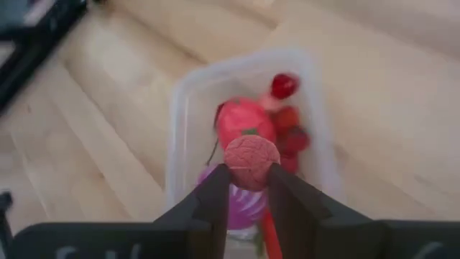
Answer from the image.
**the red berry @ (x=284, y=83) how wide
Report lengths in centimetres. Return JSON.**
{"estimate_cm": 2.1}

